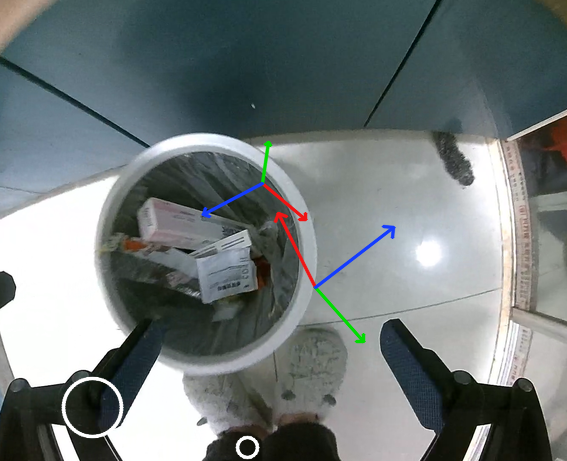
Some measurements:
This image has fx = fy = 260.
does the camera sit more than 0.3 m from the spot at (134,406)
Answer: Yes.
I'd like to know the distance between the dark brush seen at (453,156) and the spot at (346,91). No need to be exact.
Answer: 0.36 m.
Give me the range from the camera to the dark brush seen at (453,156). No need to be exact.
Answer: 0.48 m.
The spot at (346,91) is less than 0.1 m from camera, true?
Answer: No.
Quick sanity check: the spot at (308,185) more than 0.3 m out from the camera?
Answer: Yes.
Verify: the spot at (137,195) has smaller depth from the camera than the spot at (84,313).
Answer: Yes.
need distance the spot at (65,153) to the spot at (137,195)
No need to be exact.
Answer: 0.18 m.
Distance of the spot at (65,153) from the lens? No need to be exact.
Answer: 0.29 m.
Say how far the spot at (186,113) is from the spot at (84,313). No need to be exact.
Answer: 0.56 m.
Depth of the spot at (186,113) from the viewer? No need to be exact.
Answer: 0.29 m.
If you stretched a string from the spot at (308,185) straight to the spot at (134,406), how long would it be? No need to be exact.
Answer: 0.70 m.
